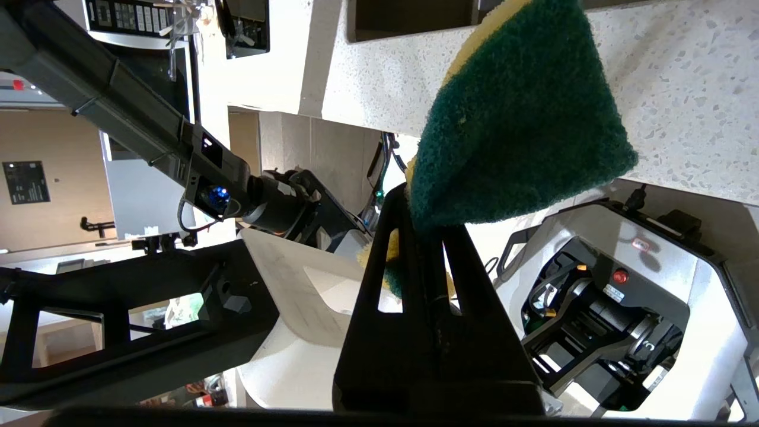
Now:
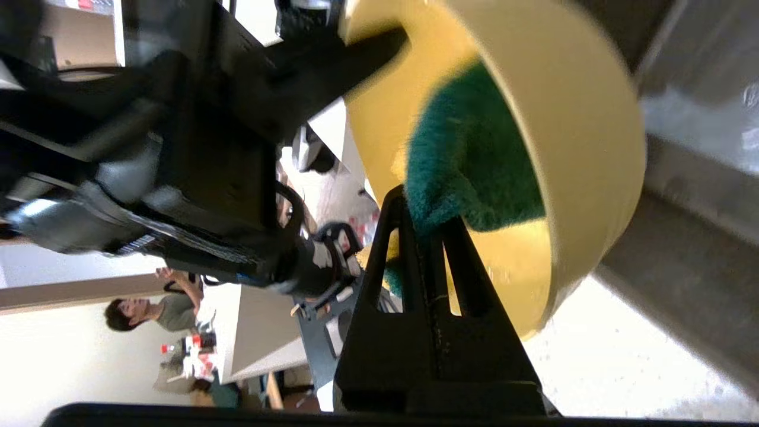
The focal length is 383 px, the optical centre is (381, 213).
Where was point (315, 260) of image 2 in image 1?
[279, 188]
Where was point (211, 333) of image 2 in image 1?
[221, 391]
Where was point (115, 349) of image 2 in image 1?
out of view
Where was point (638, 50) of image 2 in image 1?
out of view
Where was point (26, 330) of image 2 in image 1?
out of view
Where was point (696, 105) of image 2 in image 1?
out of view
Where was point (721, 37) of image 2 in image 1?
out of view
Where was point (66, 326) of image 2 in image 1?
out of view
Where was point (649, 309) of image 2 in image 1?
[456, 26]
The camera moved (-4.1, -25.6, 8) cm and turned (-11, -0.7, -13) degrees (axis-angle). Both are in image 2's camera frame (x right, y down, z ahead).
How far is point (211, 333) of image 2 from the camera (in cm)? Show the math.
Match in image 1: (221, 391)
Lens distortion: small
With the camera's turn undone = (221, 391) rotated by (11, 0.7, 13) degrees = (210, 271)
Parallax in y = 271 - 333 = -62 px
Pixels from centre = 271 - 213 = 58 px
Depth = (focal length · move down - pixels from centre · move ahead) / parallax = (383 · (-25.6) - 58 · 8) / (-62) = (-9804.8 - 464) / (-62) = -10268.8 / (-62) = 165.6 cm
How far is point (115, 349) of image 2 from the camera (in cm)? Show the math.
Match in image 1: out of view, so can't triangulate
Estimated depth ≈ 321.2 cm
